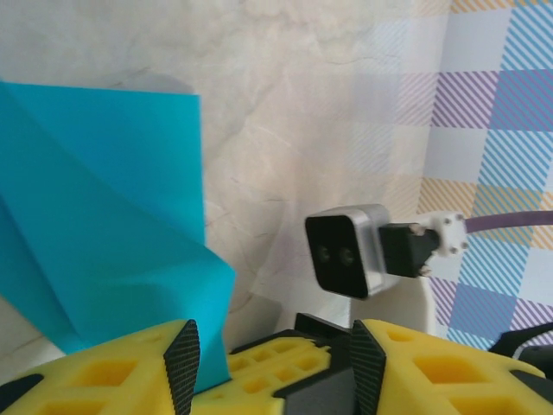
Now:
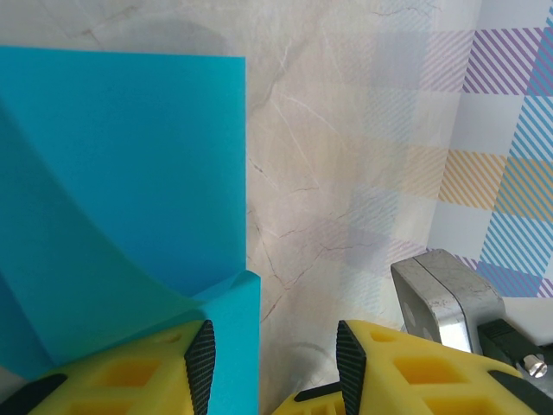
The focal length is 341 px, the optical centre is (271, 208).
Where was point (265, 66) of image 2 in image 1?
[239, 104]
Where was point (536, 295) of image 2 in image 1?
[512, 314]
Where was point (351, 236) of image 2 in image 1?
hidden
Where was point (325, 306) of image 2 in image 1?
[299, 307]
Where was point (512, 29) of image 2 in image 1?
[472, 72]
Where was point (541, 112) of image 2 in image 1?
[503, 144]
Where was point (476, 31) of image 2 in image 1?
[441, 73]
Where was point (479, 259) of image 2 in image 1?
[457, 281]
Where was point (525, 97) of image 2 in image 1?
[488, 130]
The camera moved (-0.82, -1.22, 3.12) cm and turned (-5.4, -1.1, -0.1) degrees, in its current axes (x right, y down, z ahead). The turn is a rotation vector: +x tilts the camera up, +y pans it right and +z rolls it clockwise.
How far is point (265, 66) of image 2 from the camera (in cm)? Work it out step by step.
Same point in image 1: (239, 104)
Lens distortion: small
With the camera's turn undone = (239, 104) rotated by (5.4, 1.1, 0.1) degrees = (245, 68)
Parallax in x = 245 − 265 = -20 px
Pixels from centre = 245 − 271 = -26 px
Depth = (focal length × move right − pixels from centre × move ahead) ÷ parallax = (341 × (-0.82) − (-26) × 3.12) ÷ (-20) = (-279.62 − (-81.12)) ÷ (-20) = -198.5 ÷ (-20) = 9.9 cm
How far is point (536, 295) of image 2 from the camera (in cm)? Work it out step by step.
Same point in image 1: (512, 314)
Lens distortion: small
With the camera's turn undone = (512, 314) rotated by (5.4, 1.1, 0.1) degrees = (516, 281)
Parallax in x = 516 − 536 = -20 px
Pixels from centre = 516 − 271 = 245 px
Depth = (focal length × move right − pixels from centre × move ahead) ÷ parallax = (341 × (-0.82) − 245 × 3.12) ÷ (-20) = (-279.62 − 764.4) ÷ (-20) = -1044.02 ÷ (-20) = 52.2 cm
